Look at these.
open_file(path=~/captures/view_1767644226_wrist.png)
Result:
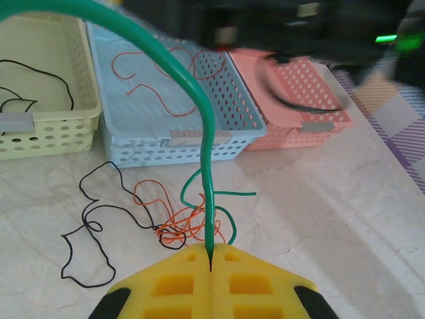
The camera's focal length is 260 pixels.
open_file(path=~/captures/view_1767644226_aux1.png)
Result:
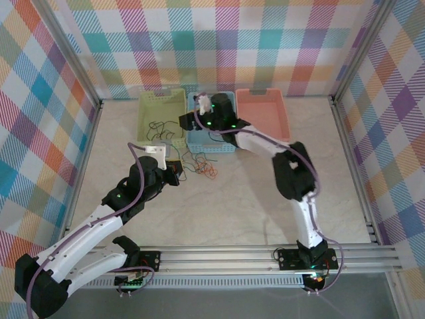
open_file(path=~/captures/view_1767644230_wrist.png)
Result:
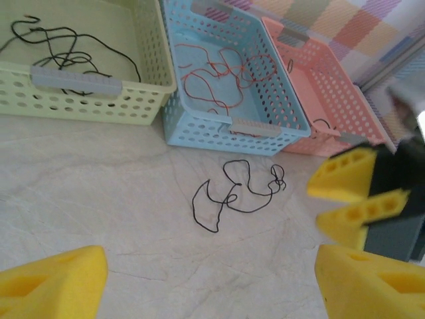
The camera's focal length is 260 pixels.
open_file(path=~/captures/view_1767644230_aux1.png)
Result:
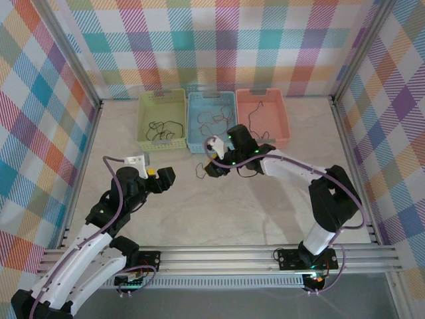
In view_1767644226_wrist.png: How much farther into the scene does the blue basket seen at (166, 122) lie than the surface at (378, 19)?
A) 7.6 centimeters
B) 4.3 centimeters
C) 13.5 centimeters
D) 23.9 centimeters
D
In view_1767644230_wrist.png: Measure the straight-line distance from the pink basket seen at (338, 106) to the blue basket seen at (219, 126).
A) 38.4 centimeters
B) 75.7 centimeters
A
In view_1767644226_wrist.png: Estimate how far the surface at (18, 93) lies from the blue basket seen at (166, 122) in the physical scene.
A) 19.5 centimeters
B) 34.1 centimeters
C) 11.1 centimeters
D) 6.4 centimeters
A
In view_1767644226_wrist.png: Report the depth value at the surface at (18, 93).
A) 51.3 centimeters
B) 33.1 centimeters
B
